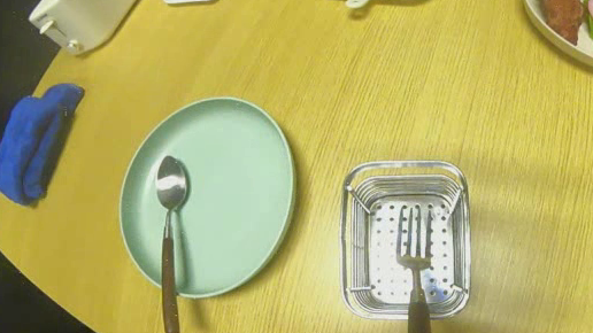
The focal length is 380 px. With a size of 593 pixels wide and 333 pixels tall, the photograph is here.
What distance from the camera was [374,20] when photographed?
401 mm

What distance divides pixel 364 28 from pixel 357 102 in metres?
0.116

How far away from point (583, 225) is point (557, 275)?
0.055 metres

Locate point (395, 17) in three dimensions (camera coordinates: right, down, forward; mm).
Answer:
(99, -199, 393)

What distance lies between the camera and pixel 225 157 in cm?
38.5

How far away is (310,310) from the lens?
30.4 cm

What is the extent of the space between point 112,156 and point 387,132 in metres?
0.354

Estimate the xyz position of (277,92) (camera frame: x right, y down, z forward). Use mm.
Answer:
(-24, -91, 401)

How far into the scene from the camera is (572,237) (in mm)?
244

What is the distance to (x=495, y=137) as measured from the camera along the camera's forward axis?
0.302 meters

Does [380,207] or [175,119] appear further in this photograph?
[175,119]

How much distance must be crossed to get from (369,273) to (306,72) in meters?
0.249

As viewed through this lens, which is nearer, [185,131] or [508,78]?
[508,78]

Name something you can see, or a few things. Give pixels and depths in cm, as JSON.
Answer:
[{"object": "spoon", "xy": [171, 231], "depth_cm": 36.8}, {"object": "smooth matt plate", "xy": [247, 182], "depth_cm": 36.6}, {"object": "table", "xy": [544, 170], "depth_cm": 27.5}, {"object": "holder", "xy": [407, 240], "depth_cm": 26.7}]

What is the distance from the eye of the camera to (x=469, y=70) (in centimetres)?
33.7

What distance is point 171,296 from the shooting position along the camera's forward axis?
0.999 ft

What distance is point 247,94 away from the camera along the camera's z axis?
0.414 metres
